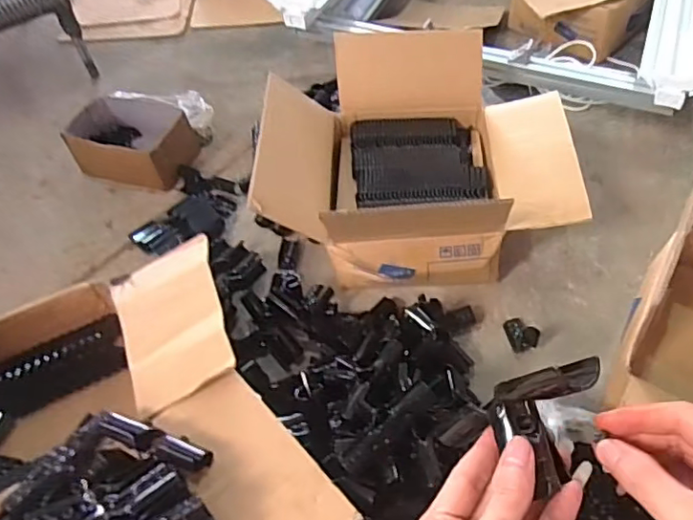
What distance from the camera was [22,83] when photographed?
56.62 inches

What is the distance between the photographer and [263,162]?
895mm

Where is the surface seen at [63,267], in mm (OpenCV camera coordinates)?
(-487, 12, 1116)

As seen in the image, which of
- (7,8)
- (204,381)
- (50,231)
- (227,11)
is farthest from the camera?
(227,11)

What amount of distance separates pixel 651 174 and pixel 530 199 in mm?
366

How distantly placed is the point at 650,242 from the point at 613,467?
796 mm

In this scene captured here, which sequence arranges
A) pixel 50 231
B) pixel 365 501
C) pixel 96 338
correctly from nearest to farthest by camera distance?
pixel 365 501, pixel 96 338, pixel 50 231

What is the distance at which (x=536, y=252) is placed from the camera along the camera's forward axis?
39.25 inches

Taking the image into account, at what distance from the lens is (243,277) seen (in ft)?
3.29

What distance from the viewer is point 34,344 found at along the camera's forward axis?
935 millimetres

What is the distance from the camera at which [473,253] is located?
0.88 m

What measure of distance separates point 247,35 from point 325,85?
1.070 feet

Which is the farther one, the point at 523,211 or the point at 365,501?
the point at 523,211

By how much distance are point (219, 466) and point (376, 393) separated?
0.672 feet

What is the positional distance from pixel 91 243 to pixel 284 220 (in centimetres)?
44.9

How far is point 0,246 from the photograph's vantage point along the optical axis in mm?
1127

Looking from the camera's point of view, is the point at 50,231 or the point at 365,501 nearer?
the point at 365,501

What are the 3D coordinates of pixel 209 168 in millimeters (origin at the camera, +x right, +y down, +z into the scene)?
(-257, -179, 1189)

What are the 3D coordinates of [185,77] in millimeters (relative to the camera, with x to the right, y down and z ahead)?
(-354, -417, 1394)

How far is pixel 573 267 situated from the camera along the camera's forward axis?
968mm

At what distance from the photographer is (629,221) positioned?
3.314ft

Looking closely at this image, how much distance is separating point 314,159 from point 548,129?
395 mm

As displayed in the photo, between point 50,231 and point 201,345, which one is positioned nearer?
point 201,345
